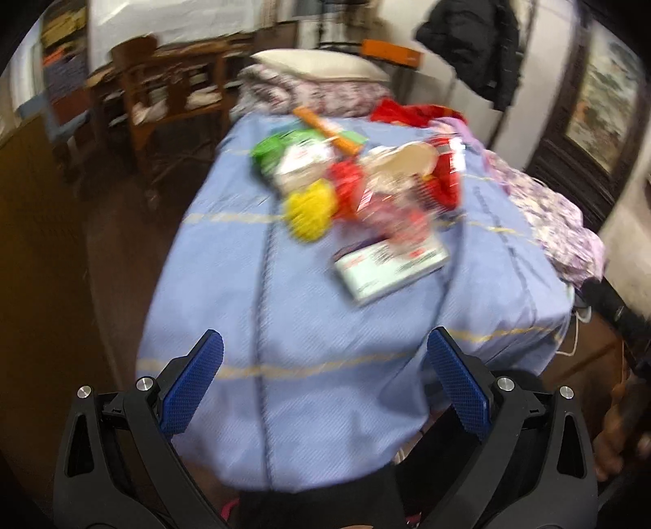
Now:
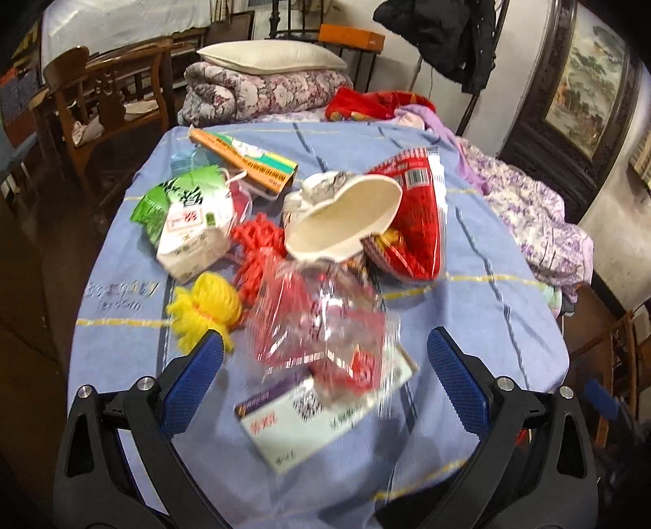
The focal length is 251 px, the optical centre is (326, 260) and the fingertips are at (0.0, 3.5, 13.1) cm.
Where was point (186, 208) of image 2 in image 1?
[301, 148]
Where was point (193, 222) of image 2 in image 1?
[305, 157]
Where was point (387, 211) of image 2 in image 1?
[426, 163]
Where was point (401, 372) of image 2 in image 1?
[439, 252]
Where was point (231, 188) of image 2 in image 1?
[327, 144]
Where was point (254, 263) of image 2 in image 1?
[345, 184]
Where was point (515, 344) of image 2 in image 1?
[520, 274]
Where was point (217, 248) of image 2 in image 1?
[317, 177]
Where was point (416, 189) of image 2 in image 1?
[445, 155]
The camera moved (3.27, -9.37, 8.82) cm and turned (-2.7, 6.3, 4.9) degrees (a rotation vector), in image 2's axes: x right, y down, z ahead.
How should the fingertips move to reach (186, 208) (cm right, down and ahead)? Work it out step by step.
Match in image 1: (301, 148)
Lens distortion: too large to triangulate
Estimated depth ≈ 15.6 cm
Right of the camera ≈ -9.9 cm
Down from the camera ≈ -3.7 cm
From the fingertips = (right, down, depth) - fingertips = (-9.9, -3.7, 15.6) - (0.0, 3.5, 13.1) = (-9.9, -7.2, 2.5) cm
Between the fingers? no
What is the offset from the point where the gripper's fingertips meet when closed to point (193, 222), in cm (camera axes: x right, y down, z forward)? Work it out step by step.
Match in image 1: (305, 157)
Lens distortion: too large to triangulate
Estimated depth ≈ 15.7 cm
Right of the camera ≈ -9.3 cm
Down from the camera ≈ -2.6 cm
From the fingertips = (right, down, depth) - fingertips = (-9.3, -2.6, 15.7) - (0.0, 3.5, 13.1) = (-9.3, -6.1, 2.6) cm
Between the fingers? no
